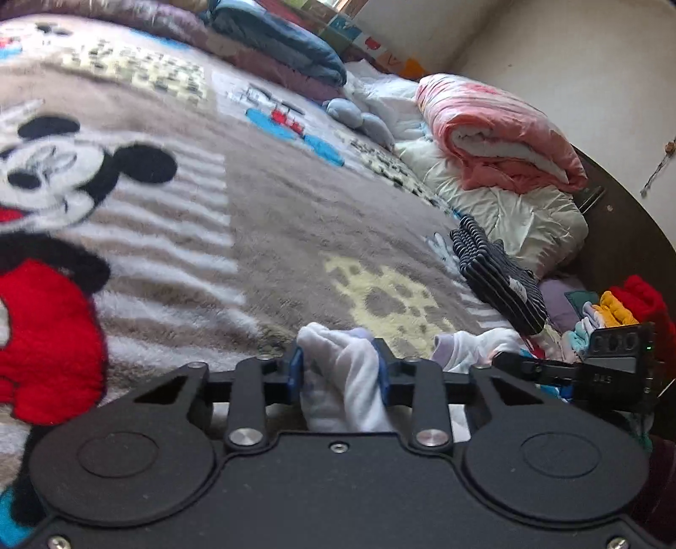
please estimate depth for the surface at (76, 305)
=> The surface at (76, 305) sits about 9.7 cm away.
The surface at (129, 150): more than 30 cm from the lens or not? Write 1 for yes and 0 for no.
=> 0
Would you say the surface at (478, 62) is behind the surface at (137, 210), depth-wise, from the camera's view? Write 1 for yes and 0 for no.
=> 1
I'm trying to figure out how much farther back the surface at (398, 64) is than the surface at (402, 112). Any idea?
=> About 34.8 cm.
